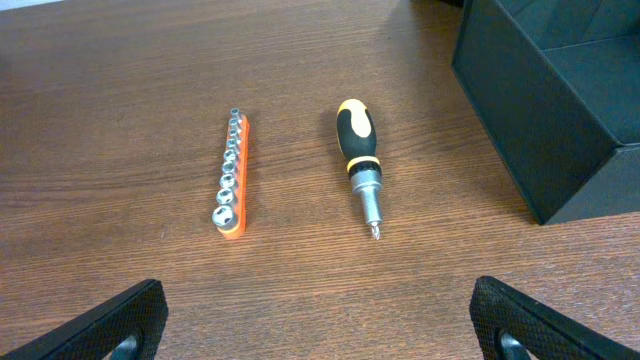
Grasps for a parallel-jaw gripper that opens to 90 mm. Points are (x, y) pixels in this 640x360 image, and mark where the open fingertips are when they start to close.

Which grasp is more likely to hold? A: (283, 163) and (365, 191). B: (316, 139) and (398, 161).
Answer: B

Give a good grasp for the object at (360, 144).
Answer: [[333, 174], [392, 166]]

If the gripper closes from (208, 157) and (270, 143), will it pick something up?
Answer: Yes

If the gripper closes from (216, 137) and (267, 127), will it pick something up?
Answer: No

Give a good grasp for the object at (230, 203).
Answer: [[217, 172], [258, 167]]

